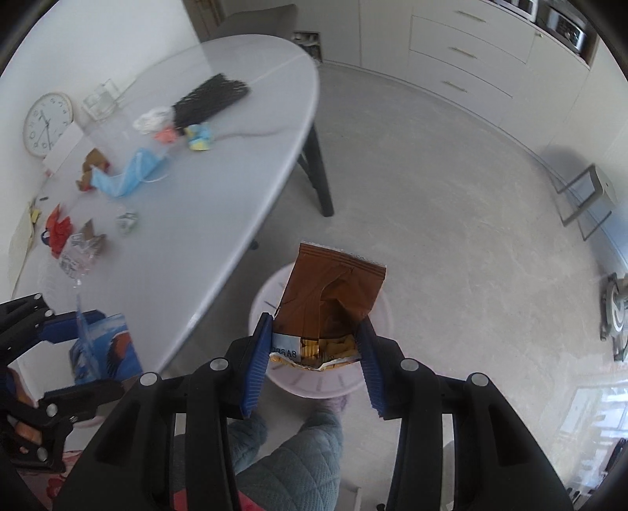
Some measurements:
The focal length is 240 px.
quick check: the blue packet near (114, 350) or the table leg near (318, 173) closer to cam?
The blue packet.
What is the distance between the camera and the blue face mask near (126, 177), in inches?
10.0 in.
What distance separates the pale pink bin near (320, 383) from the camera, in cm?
43.7 cm.
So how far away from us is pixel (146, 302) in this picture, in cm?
21.6 cm.
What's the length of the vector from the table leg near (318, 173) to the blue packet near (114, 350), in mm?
762 mm.
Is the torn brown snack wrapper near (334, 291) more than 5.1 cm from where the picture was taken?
Yes.
